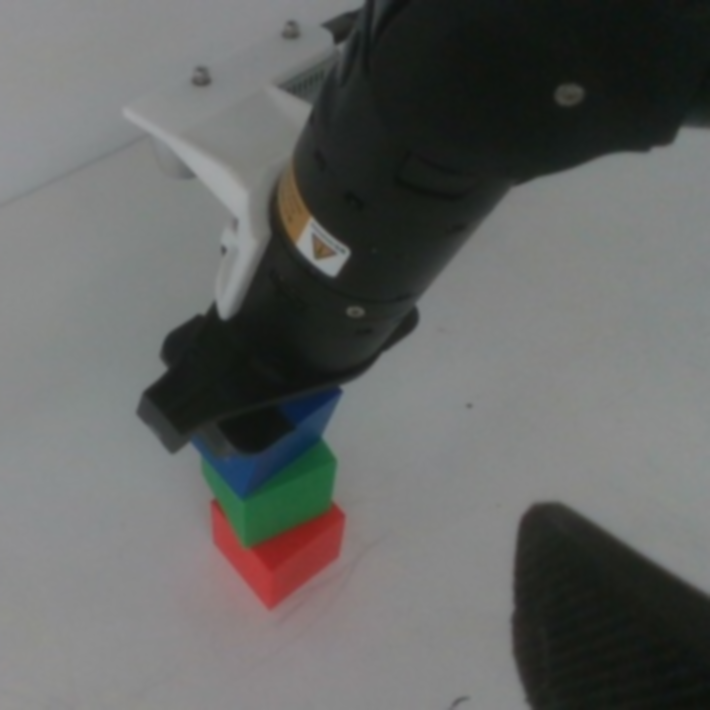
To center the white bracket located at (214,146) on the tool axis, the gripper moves 0.7 centimetres to the left and 2.8 centimetres up.
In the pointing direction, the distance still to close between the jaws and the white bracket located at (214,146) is 18.7 centimetres.
